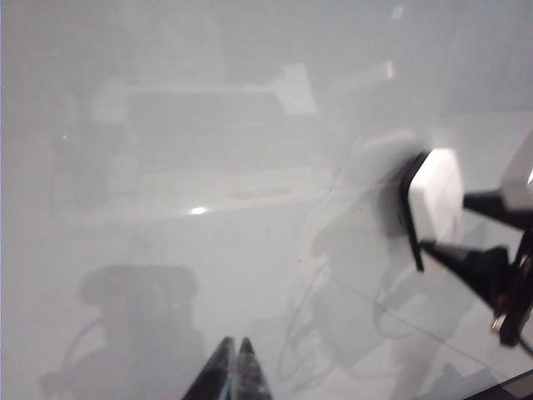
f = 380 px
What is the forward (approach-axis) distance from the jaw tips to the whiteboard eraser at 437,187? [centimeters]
Still 22.8 cm.

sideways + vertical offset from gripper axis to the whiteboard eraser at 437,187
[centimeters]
Go 14.8 cm to the right and 6.8 cm down.

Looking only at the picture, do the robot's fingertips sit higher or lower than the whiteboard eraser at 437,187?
The robot's fingertips are lower in the picture.

